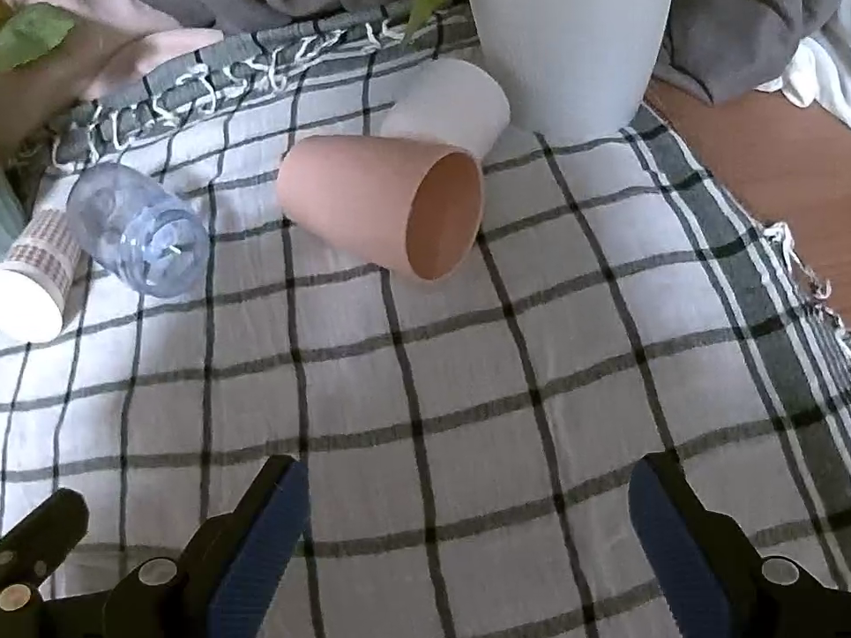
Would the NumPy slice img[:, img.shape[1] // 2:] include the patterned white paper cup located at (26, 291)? no
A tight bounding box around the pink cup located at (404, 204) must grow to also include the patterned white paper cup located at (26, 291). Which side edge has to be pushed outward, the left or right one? left
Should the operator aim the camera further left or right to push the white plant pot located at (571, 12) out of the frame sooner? left
